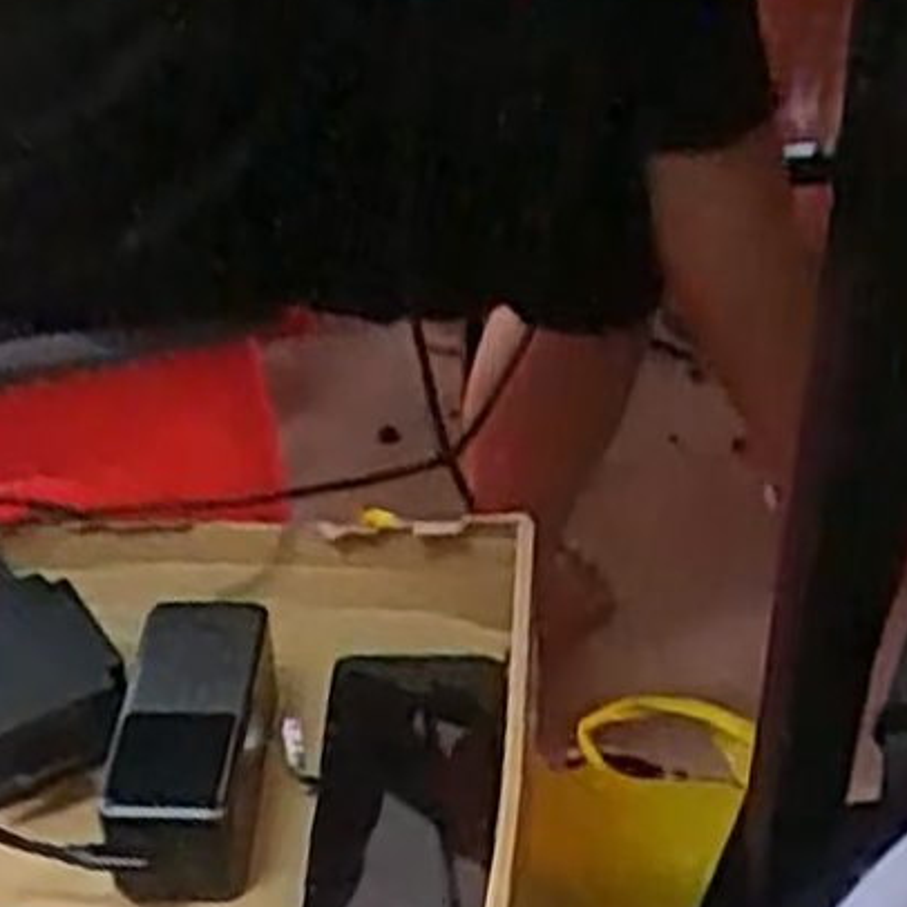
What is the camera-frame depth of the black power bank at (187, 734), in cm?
66.2
